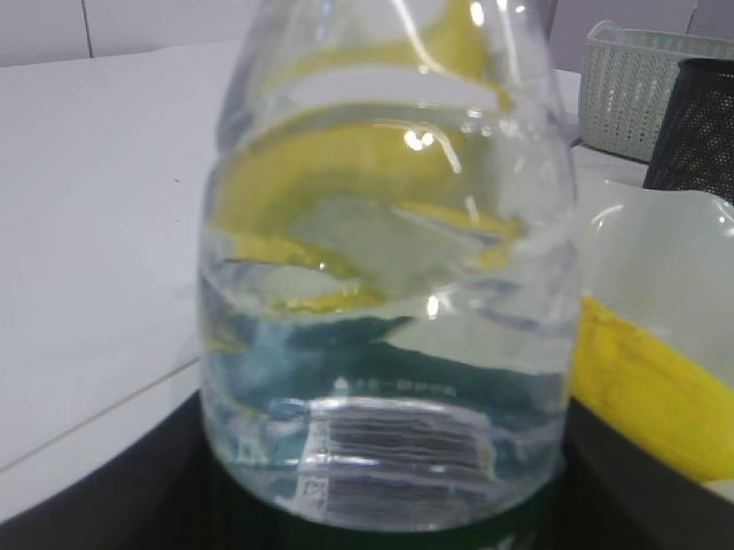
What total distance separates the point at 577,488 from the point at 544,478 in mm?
14

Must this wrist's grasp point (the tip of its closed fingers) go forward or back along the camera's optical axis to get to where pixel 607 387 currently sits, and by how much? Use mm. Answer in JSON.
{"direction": "forward", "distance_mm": 66}

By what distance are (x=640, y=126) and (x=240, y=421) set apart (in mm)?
483

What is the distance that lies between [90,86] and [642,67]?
1.809ft

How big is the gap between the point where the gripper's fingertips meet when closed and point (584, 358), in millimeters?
105

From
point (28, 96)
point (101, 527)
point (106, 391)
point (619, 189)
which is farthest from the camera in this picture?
point (28, 96)

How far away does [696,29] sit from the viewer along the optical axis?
1698 millimetres

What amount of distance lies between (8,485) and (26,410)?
0.035 metres

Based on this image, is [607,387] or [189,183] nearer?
[607,387]

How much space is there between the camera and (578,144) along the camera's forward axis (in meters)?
0.546

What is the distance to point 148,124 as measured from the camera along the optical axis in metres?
0.516

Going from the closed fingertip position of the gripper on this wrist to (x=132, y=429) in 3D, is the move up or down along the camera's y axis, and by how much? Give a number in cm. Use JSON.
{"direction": "down", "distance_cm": 3.0}

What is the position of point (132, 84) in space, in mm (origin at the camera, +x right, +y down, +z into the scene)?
(-267, -196, 644)

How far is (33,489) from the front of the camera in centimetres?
17.9

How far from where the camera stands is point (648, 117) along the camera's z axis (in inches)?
18.93

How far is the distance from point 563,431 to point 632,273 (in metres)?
0.210

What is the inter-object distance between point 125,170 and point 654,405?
37.6cm

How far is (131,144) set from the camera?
0.465 metres

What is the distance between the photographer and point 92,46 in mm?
778

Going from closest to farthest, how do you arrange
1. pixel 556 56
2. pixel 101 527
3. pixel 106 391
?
1. pixel 101 527
2. pixel 106 391
3. pixel 556 56

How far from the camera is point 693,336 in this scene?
24.1 centimetres

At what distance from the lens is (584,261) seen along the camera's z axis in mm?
290

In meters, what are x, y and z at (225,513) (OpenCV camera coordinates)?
(-0.025, 0.045, 0.099)

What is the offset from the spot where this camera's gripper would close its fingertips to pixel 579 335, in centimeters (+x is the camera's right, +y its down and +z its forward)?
(7.5, -0.3, 8.6)

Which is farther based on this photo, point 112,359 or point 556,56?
point 556,56

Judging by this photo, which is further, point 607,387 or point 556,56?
point 556,56

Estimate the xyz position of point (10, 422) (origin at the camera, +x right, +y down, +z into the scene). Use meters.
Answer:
(-0.128, 0.059, 0.203)
